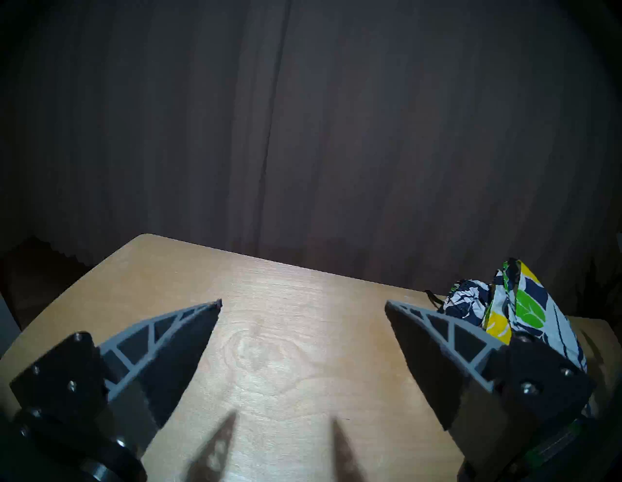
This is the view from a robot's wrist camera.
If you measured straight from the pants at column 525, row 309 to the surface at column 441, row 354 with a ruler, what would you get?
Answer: approx 35.6 centimeters
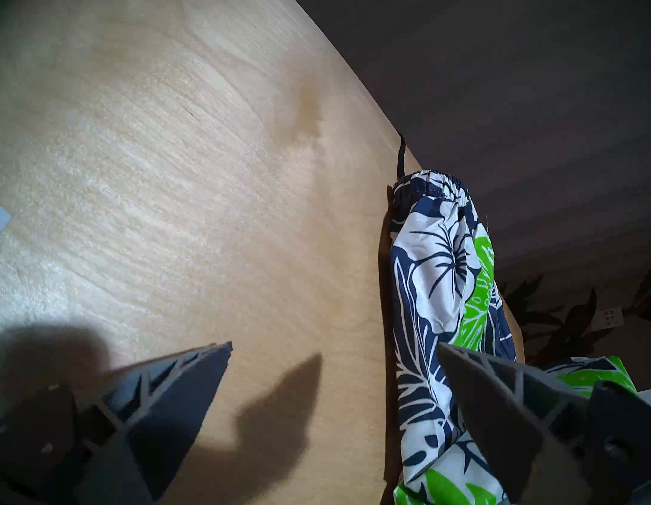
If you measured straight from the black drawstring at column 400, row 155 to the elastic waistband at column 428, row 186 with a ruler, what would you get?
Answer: approx 12.9 centimeters
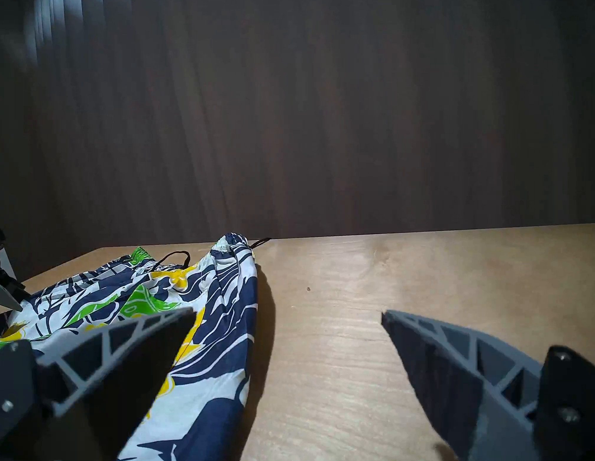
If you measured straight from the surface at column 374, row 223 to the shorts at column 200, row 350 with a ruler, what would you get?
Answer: approx 86.9 centimeters
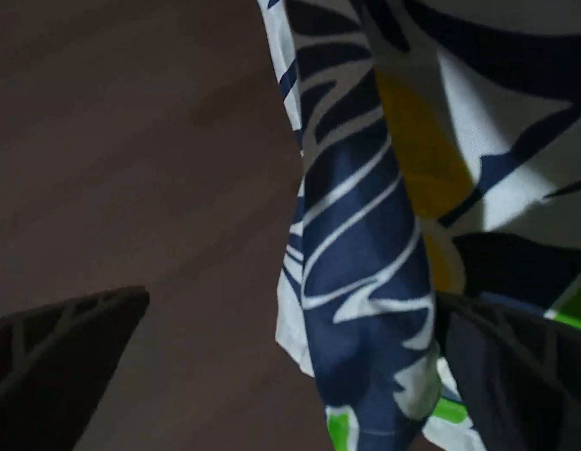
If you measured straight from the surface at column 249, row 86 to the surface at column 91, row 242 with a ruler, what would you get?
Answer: approx 40.7 centimeters
